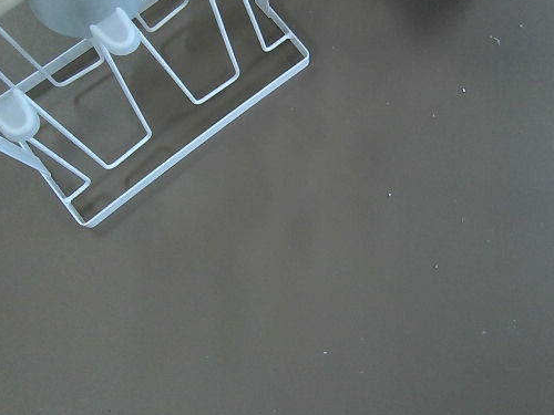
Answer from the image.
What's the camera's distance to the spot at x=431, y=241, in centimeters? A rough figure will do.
I'd estimate 40 centimeters.
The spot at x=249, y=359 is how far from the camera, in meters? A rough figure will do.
It's roughly 0.39 meters from the lens.
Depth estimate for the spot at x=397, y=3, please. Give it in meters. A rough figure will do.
Close to 0.44 meters.
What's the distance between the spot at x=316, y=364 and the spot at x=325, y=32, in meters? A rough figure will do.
I get 0.27 meters.
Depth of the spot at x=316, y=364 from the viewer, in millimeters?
389 millimeters or so.
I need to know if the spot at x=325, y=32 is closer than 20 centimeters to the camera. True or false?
False.
